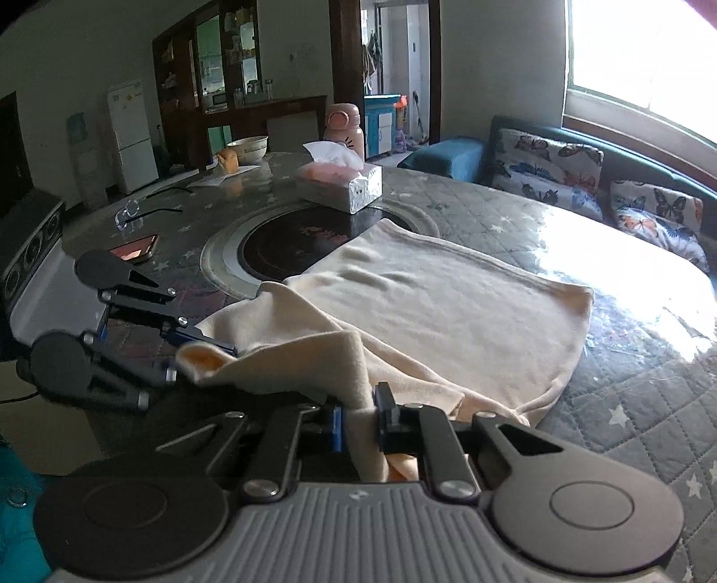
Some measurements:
Depth reading at pixel 351,288? Answer in a sentence. As far as I can tell, pixel 351,288 is 12.9 in from the camera.
Which one is more in the foreground, the cloth at 430,310 or pixel 136,380? Answer in a sentence. When the cloth at 430,310 and pixel 136,380 are compared by distance to the camera, the closer is pixel 136,380.
Report the depth value at pixel 269,194. Answer in a sentence. The distance between the camera and pixel 269,194 comes out to 22.8 in.
For this image, determine the depth of the table at 628,395. Answer in a sentence. The table at 628,395 appears at a camera distance of 8.0 in.
Quick sanity check: pixel 522,74 more than 30 in out from the camera? Yes
Determine the distance from the table at 628,395 to pixel 252,131. Answer in a sentence. A string stretched from the table at 628,395 to pixel 252,131 would measure 109.7 in.
